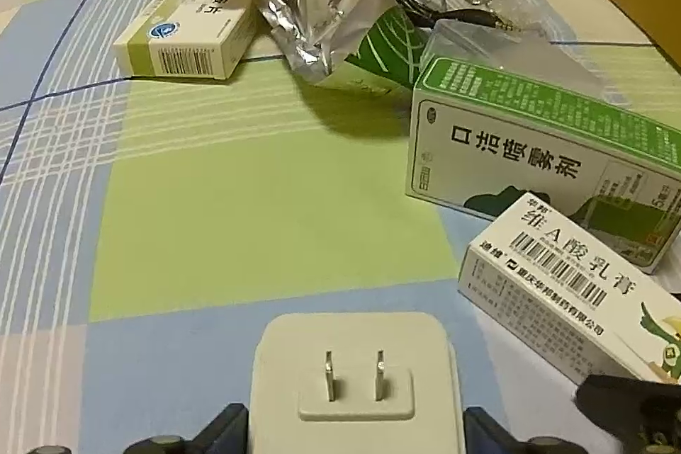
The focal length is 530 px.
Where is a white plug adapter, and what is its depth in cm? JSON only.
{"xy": [355, 425], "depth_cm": 13.4}
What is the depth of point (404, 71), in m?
0.235
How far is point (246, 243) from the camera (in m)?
0.211
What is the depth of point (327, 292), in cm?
19.8
